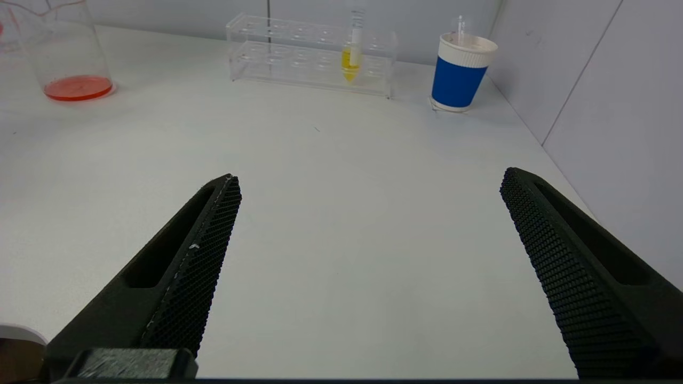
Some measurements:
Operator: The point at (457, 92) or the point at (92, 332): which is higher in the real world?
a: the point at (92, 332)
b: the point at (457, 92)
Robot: a
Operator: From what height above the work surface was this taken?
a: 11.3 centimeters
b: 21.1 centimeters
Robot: b
